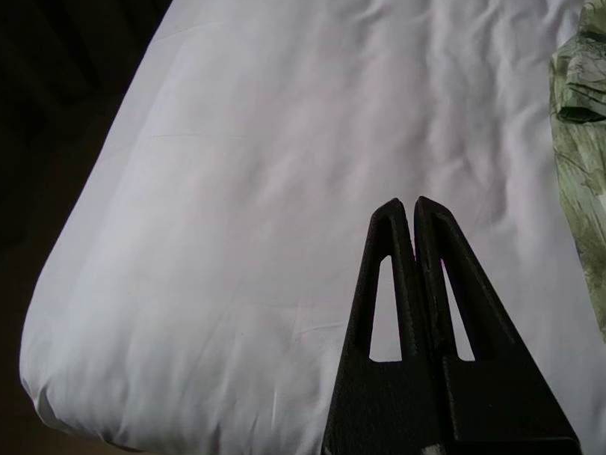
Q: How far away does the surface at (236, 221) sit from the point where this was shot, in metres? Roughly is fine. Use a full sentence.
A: The estimated depth of the surface at (236, 221) from the camera is 0.37 m.
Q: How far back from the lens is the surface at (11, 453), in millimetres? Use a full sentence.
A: From the lens, the surface at (11, 453) is about 958 mm away.
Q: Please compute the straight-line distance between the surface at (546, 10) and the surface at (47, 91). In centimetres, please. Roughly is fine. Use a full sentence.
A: The vector from the surface at (546, 10) to the surface at (47, 91) has a length of 125 cm.
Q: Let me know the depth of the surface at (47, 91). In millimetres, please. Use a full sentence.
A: The surface at (47, 91) is at a depth of 1343 mm.
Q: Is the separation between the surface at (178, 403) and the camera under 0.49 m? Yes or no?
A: Yes.
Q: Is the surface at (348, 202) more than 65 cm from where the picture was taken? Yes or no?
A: No.
